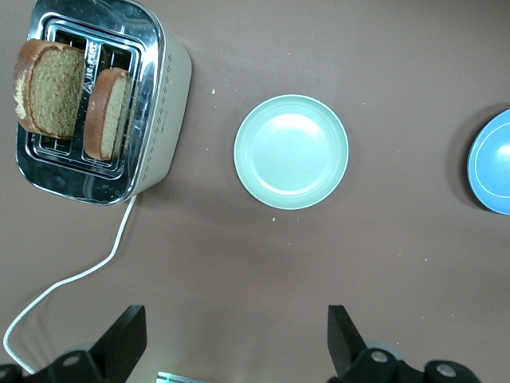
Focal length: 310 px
[request] Of the left or right border of the picture, which does the toaster sit away from?
[reply] right
[request] If we cropped this photo down to only its right half, would the toaster still be in it?
[reply] no
